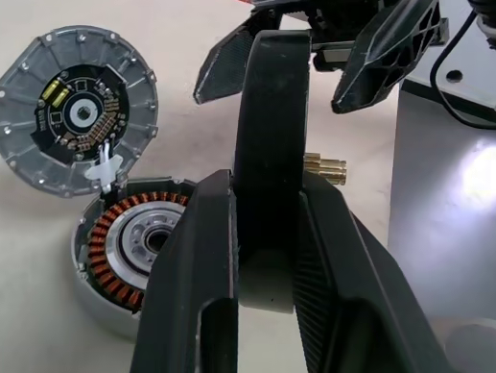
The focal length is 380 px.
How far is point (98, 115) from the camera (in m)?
0.208
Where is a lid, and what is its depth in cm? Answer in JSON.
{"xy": [75, 103], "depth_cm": 19.7}
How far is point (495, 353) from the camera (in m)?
0.346
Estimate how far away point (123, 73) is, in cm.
20.9
